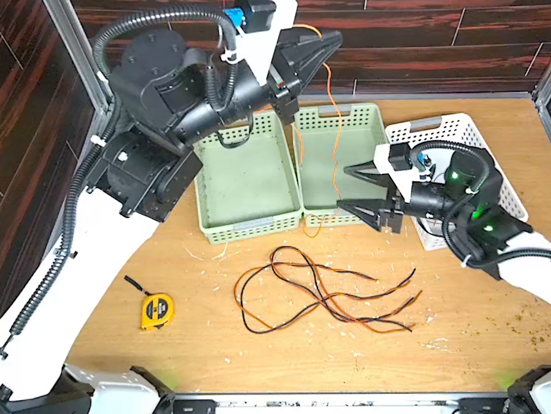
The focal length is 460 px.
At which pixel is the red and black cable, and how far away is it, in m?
(355, 320), 0.857 m
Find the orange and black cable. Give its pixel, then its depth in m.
(267, 297), 0.894 m
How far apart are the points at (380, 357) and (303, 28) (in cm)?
63.4
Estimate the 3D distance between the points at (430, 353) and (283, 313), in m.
0.28
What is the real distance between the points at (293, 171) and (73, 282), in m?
0.61
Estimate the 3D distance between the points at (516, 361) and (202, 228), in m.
0.62
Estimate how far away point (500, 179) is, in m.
0.60
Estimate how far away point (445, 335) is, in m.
0.84
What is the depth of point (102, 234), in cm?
40.9
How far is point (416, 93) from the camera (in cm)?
125.9
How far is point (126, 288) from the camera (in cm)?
90.4
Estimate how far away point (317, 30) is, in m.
0.47
